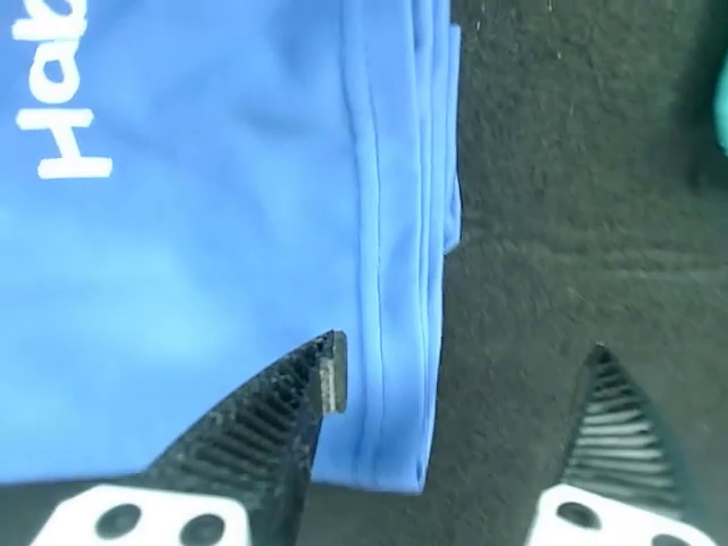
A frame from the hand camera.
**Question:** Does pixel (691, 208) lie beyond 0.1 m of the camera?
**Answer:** Yes.

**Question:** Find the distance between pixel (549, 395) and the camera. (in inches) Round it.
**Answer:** 7 in.

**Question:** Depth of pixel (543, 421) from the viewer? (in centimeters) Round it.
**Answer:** 18 cm.

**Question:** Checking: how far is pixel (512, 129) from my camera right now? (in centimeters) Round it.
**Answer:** 15 cm.

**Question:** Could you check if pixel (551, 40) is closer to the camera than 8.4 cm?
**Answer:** No.

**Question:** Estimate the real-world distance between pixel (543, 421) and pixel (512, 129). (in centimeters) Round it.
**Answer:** 10 cm.

